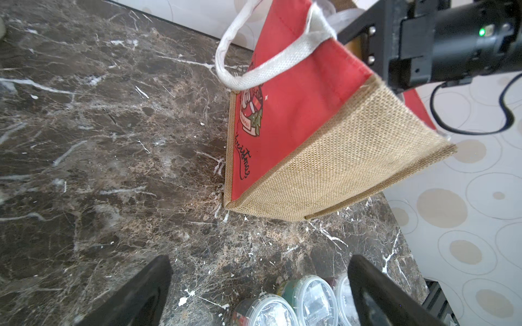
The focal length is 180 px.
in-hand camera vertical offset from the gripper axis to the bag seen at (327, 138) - 3.3 cm up
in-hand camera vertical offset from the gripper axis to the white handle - 10.9 cm up
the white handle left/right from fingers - 4.6 cm to the right
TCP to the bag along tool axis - 9.0 cm
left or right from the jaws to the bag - Right
